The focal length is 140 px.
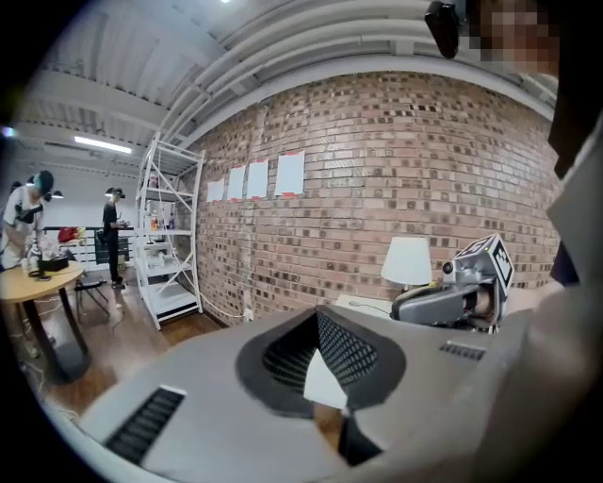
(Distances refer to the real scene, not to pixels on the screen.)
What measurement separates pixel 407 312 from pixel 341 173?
0.799 meters

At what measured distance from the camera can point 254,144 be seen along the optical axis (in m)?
1.028

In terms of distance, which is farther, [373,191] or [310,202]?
[310,202]

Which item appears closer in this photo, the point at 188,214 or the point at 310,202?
the point at 310,202

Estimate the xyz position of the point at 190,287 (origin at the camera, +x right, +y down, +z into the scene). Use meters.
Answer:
(-1.601, 0.673, 1.471)

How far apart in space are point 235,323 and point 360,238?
4.513 feet

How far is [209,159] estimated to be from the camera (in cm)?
129.4

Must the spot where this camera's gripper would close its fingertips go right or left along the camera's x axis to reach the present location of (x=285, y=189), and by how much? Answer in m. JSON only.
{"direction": "left", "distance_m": 0.192}

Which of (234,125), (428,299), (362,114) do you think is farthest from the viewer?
(234,125)

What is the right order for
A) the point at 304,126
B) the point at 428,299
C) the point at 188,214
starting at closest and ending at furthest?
the point at 428,299
the point at 304,126
the point at 188,214

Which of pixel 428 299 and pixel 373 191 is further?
pixel 373 191

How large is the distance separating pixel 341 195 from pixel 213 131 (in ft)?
6.010

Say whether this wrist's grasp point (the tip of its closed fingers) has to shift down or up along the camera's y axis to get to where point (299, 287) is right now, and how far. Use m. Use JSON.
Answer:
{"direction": "down", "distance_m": 0.280}

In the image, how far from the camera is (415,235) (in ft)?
2.106

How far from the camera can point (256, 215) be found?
1.013 meters

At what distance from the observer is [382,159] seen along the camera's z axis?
2.265 ft

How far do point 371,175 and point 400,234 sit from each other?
35.4cm

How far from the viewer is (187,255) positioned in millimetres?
1481

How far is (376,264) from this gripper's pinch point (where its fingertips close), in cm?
70.5

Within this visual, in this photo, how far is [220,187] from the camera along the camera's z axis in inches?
46.79

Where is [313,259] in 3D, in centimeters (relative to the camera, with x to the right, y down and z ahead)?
(0.6, 14.4, 85.3)

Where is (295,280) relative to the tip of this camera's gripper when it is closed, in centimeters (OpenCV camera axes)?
(-11.9, 23.8, 79.0)

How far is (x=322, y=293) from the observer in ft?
2.737

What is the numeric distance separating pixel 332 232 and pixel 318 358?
61.3 centimetres

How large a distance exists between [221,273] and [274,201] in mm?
878

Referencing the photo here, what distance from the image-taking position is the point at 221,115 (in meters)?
1.259

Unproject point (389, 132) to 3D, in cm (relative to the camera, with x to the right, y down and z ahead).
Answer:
(45.2, -61.0, 66.2)
